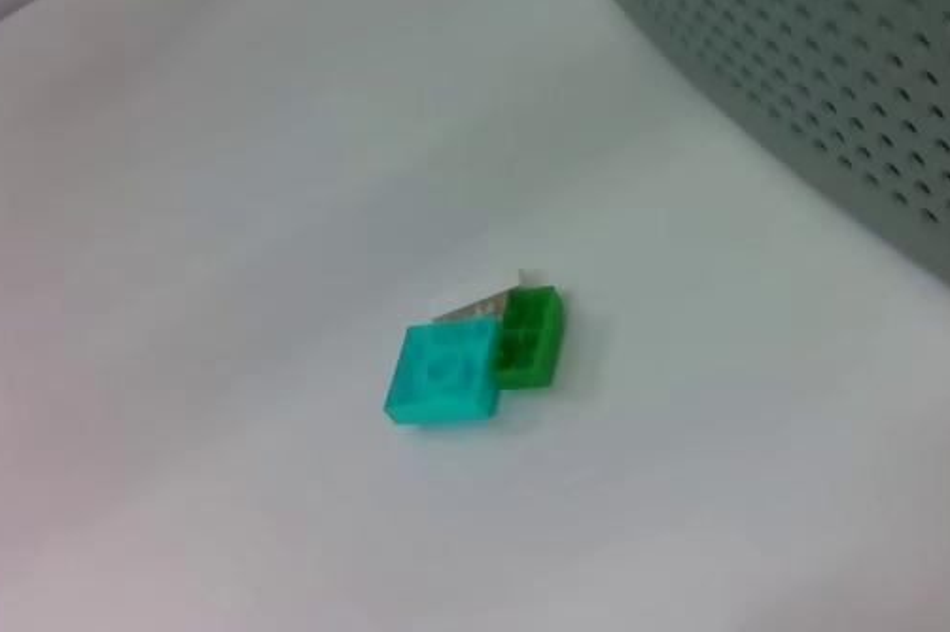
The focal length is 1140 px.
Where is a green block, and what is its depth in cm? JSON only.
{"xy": [534, 318], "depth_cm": 35.1}
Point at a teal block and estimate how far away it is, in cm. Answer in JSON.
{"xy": [441, 385], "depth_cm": 34.2}
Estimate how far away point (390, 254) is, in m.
0.412
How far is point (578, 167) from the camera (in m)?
0.404
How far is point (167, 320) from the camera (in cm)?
43.7
